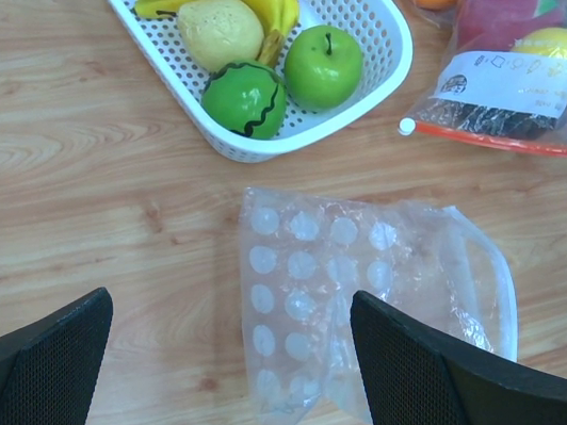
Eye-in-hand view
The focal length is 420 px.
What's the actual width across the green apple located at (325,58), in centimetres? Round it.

8 cm

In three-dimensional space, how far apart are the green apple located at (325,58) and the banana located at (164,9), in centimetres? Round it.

Somewhere around 18 cm.

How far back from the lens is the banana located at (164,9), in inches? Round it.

Maybe 18 in.

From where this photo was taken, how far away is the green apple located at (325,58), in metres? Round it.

Roughly 0.40 m.

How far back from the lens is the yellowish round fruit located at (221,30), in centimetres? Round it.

The depth is 40 cm.

